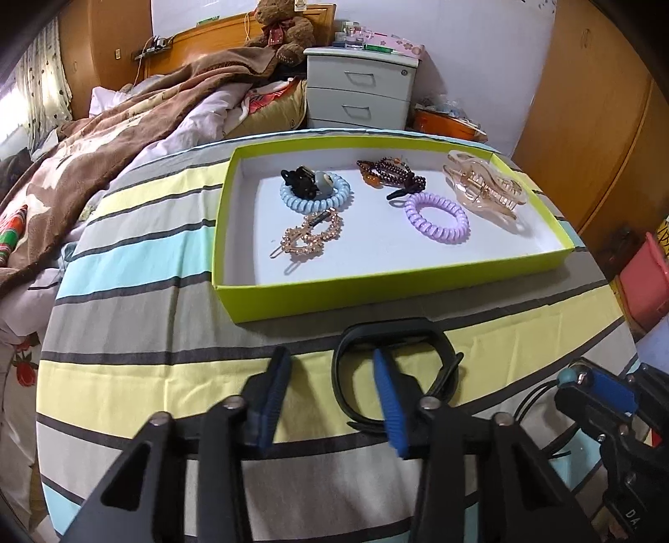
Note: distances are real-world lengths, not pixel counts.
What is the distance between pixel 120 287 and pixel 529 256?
282 millimetres

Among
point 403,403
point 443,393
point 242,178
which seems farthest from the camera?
point 242,178

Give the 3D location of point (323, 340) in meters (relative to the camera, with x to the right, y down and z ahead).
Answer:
(-0.004, 0.027, 0.130)

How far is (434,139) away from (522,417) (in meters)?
0.336

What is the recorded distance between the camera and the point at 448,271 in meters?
0.125

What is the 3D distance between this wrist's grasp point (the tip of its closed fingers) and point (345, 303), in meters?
0.028

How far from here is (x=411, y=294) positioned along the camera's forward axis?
0.466ft

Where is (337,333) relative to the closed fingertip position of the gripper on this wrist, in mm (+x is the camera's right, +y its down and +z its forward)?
(4, -11, 2)

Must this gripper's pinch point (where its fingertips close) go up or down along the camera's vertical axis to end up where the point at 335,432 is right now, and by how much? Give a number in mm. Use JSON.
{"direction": "down", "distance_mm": 32}

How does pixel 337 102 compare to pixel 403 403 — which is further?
pixel 337 102

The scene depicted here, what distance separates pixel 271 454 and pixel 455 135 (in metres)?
1.248

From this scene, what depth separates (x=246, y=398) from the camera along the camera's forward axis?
0.081 meters

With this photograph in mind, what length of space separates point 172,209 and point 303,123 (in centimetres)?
89.9

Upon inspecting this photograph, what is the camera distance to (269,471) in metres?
0.092

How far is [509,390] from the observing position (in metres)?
0.116

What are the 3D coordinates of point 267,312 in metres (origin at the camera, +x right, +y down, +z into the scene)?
(-0.032, 0.013, 0.127)

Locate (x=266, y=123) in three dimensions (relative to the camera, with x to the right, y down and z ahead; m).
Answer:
(-0.205, -0.524, 0.681)

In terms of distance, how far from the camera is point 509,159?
0.300 meters

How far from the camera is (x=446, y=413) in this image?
69mm

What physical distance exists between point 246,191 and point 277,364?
0.151m

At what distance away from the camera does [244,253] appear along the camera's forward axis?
0.156 metres

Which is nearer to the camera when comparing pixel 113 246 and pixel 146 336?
pixel 146 336

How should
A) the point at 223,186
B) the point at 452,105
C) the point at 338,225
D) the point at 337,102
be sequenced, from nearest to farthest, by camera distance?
the point at 223,186 → the point at 338,225 → the point at 337,102 → the point at 452,105

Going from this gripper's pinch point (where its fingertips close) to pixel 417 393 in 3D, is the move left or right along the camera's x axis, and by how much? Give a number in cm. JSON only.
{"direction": "right", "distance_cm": 3.1}

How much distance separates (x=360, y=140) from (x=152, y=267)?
7.83 inches

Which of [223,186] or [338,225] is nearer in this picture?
[223,186]

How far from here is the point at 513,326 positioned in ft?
0.455
